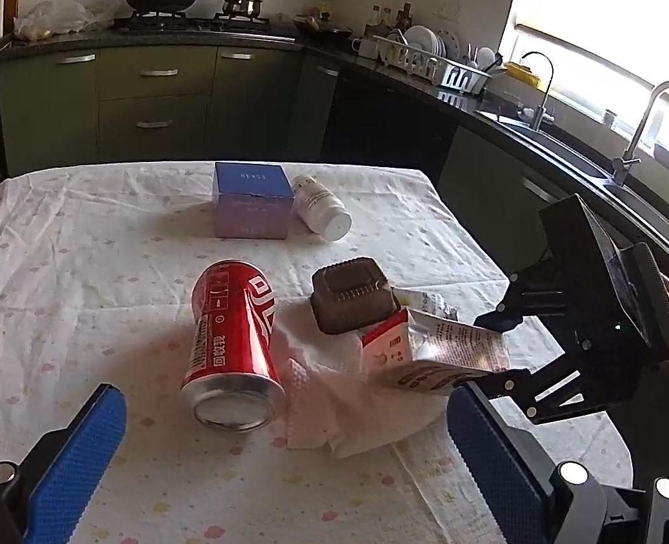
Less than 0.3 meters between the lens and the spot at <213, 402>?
Yes
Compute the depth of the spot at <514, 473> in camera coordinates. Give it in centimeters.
7.5 centimeters.
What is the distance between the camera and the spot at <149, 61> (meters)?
I'd say 1.227 meters.
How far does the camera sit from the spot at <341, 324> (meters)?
About 0.312 meters from the camera.
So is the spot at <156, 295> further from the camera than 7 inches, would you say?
Yes
